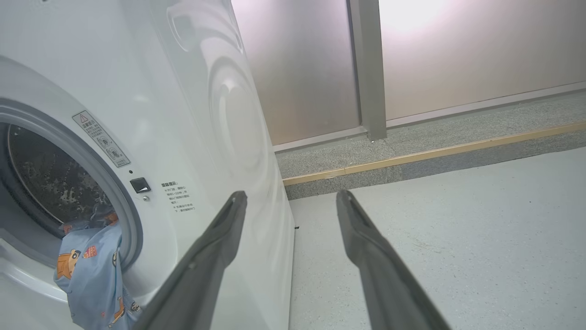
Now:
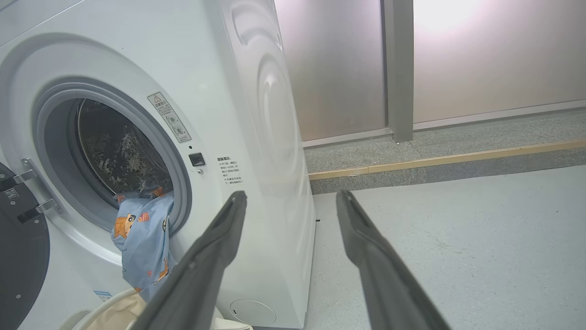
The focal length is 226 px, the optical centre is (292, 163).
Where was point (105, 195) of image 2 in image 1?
[50, 225]
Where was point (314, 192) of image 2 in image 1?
[291, 198]
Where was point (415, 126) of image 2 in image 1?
[388, 123]
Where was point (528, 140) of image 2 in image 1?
[497, 131]
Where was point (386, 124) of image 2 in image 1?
[360, 123]
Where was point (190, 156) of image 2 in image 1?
[132, 181]
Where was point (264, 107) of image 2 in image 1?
[219, 118]
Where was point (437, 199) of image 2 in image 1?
[414, 197]
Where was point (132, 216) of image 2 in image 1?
[77, 252]
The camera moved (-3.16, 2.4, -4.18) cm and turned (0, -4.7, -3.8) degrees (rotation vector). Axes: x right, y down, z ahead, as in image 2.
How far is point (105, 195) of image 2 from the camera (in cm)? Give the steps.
Same point in image 1: (50, 225)
Lens distortion: too large to triangulate
Depth ≈ 53.3 cm
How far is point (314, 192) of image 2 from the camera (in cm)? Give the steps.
Same point in image 1: (291, 198)
Lens distortion: small
Without the rotation = (291, 198) rotated by (0, 4.7, 3.8) degrees = (307, 199)
Shift in x = 307 - 314 = -7 px, too small to triangulate
Depth ≈ 108.8 cm
